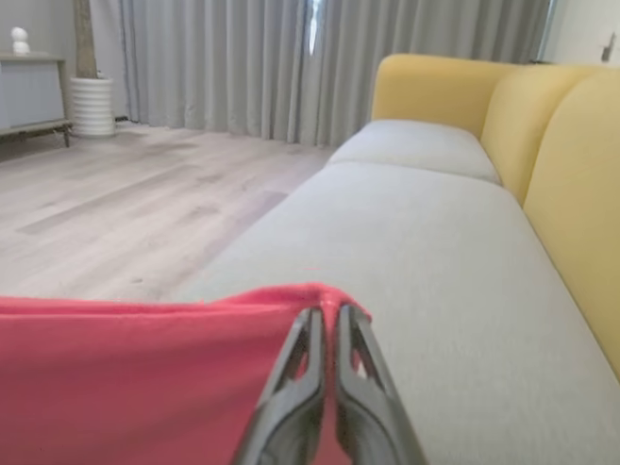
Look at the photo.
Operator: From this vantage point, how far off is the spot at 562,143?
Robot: 1.040 metres
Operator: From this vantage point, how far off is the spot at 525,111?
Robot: 1.429 metres
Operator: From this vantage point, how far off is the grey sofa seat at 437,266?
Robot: 0.651 metres
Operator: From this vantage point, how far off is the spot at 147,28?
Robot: 3.589 metres
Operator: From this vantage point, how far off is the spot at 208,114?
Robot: 3.675 metres
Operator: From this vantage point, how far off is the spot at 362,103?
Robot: 3.350 metres
